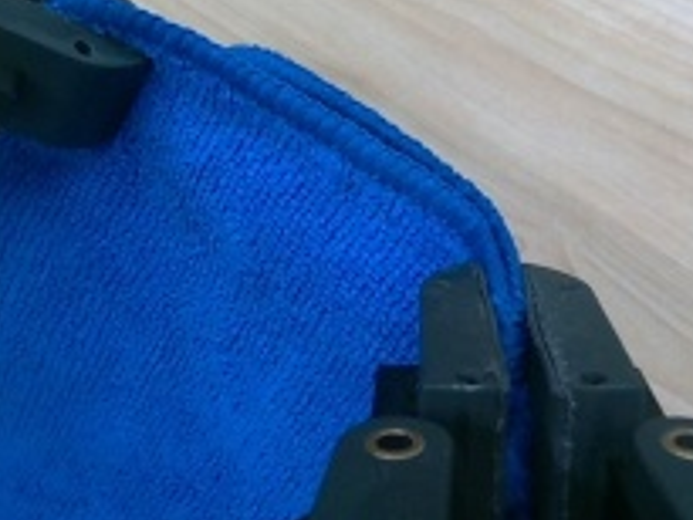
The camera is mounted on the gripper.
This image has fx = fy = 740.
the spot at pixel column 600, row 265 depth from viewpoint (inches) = 7.8
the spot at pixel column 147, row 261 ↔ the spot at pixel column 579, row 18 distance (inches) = 7.3
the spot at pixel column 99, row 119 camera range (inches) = 5.4
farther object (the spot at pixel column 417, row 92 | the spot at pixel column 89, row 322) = spot at pixel column 417, row 92
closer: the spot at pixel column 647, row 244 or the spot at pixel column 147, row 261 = spot at pixel column 147, row 261
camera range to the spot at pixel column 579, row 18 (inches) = 9.9
